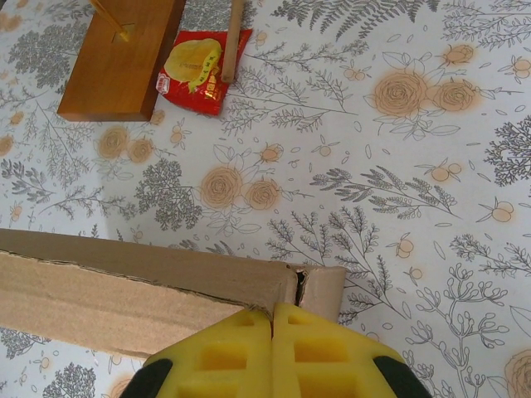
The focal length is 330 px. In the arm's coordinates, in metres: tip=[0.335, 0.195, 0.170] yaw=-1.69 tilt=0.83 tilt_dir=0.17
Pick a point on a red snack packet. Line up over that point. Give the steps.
Red snack packet: at (188, 82)
Where the gripper would land: (335, 318)
Offset right in the picture: about -0.119 m
Offset up in the picture: about 0.217 m
Picture right, in the arm's axes = (cos(yaw), sin(yaw)) = (cos(-1.69), sin(-1.69)) = (-0.119, -0.993)
Picture up, in the arm's axes = (-sin(yaw), cos(yaw)) = (0.993, -0.119)
Move = offset right * picture right + offset up * picture up = -0.119 * (-0.119, -0.993) + 0.217 * (0.993, -0.119) = (0.230, 0.092) m
Target = tip + move = (0.335, 0.195) + (0.230, 0.092) = (0.565, 0.287) m
Length of the move = sqrt(0.230^2 + 0.092^2) = 0.248 m
Lined up already (within 0.02 m)? 0.248 >= 0.02, so no
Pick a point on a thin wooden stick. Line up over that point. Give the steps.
Thin wooden stick: at (231, 54)
Where the gripper would land: (335, 318)
Offset right in the picture: about -0.075 m
Offset up in the picture: about 0.241 m
Picture right, in the arm's axes = (cos(yaw), sin(yaw)) = (cos(-1.69), sin(-1.69)) = (-0.119, -0.993)
Picture up, in the arm's axes = (-sin(yaw), cos(yaw)) = (0.993, -0.119)
Move = offset right * picture right + offset up * picture up = -0.075 * (-0.119, -0.993) + 0.241 * (0.993, -0.119) = (0.248, 0.046) m
Target = tip + move = (0.335, 0.195) + (0.248, 0.046) = (0.583, 0.241) m
Length of the move = sqrt(0.248^2 + 0.046^2) = 0.252 m
Lined up already (within 0.02 m)? 0.252 >= 0.02, so no
